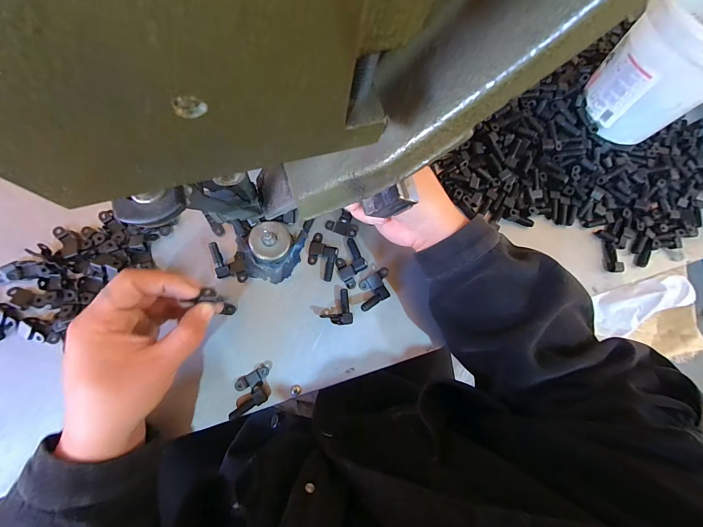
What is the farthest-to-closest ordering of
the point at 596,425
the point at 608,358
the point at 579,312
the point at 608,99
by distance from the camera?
the point at 608,99 > the point at 579,312 > the point at 608,358 > the point at 596,425

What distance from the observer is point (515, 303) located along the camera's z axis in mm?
262

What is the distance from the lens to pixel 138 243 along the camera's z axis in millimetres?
303

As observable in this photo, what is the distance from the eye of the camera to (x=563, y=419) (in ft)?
0.81

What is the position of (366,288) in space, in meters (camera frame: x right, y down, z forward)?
(0.016, 0.026, 0.325)

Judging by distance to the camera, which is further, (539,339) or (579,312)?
(579,312)

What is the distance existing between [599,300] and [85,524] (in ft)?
4.87

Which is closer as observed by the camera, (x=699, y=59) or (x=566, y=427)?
(x=566, y=427)

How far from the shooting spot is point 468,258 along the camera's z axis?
0.26 meters

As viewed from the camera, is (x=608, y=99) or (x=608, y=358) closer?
(x=608, y=358)

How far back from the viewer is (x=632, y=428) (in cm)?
22.2

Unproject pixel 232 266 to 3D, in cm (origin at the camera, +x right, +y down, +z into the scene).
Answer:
(-11.8, 0.3, 30.6)

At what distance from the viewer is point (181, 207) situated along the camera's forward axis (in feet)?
0.40

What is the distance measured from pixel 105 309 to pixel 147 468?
0.442 ft

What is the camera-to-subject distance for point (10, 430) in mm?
270

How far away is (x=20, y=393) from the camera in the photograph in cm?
27.5

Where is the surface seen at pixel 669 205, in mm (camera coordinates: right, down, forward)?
(394, -72, 383)

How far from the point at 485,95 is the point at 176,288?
0.724 feet

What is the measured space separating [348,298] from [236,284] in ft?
0.38

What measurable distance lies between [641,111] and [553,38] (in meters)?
0.39

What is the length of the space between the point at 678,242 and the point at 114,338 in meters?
0.59

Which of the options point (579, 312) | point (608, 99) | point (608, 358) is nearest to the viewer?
point (608, 358)

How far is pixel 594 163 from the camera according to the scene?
14.69 inches
